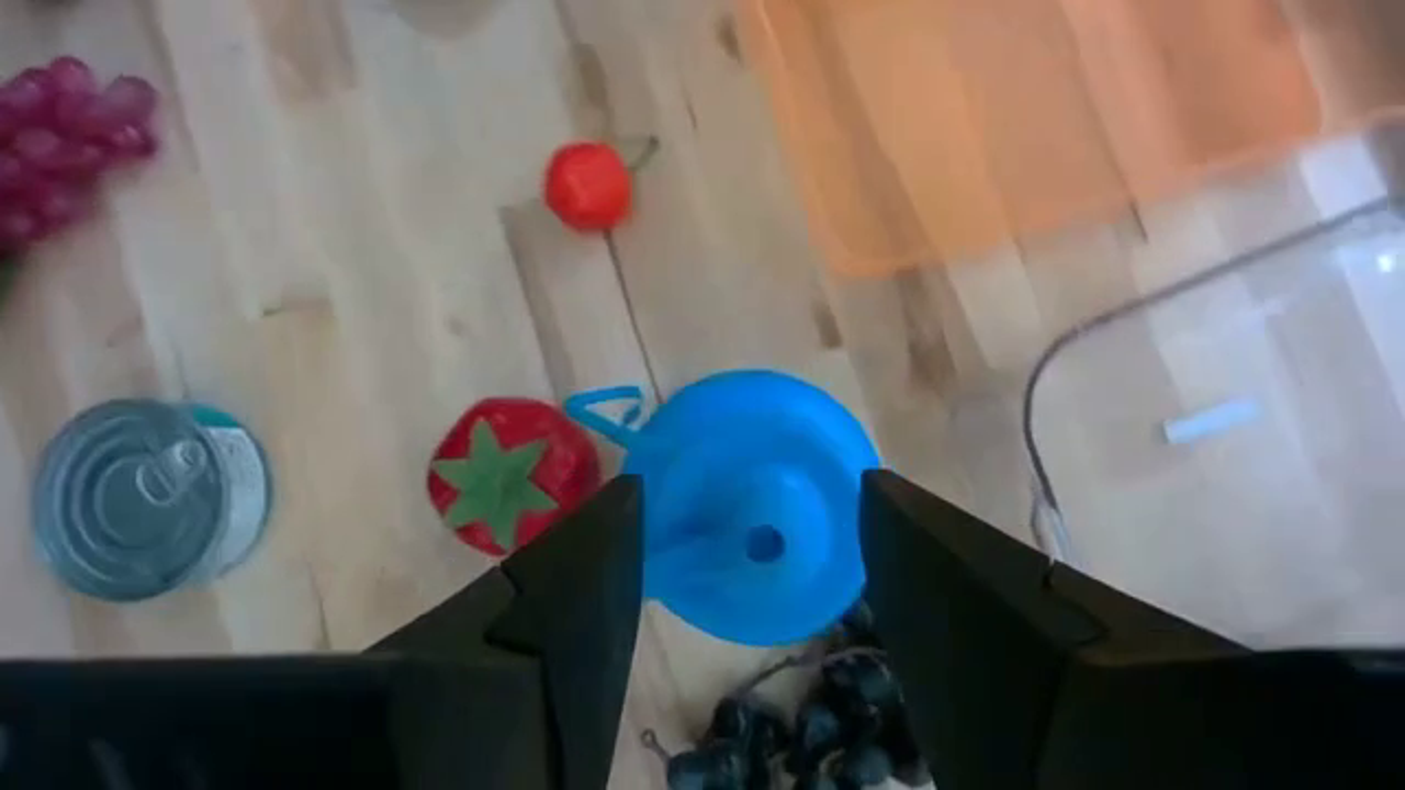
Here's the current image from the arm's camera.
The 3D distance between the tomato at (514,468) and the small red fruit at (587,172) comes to 126 mm.
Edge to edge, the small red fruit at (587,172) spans 36 mm.
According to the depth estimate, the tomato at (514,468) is 264 mm from the camera.
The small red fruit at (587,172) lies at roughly 298 mm from the camera.
